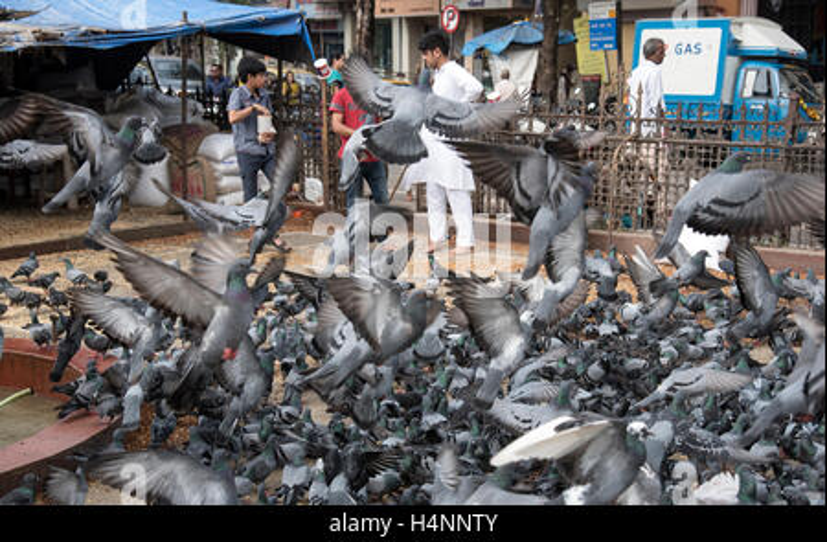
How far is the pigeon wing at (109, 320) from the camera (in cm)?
473.4
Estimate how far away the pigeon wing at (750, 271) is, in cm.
484.4
